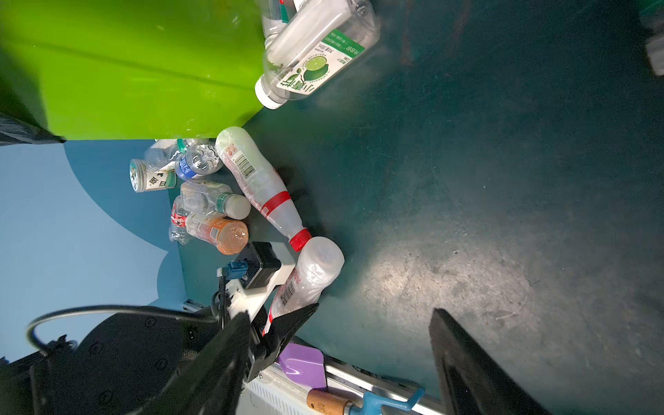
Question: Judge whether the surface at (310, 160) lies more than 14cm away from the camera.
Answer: yes

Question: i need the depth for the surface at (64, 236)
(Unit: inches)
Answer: It's about 23.2in away.

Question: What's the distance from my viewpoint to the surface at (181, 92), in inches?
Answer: Its depth is about 11.0in.

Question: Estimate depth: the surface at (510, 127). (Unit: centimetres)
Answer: I'd estimate 18.2cm.

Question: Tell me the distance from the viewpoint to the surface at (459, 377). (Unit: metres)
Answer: About 0.073m.

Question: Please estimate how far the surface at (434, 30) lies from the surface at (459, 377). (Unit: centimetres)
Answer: About 23.7cm, straight-line.

